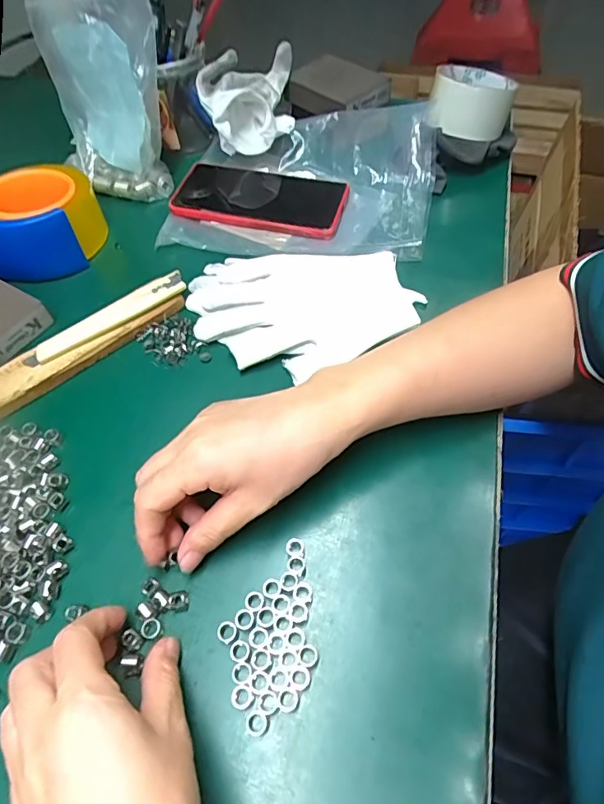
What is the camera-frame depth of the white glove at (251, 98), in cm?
52.3
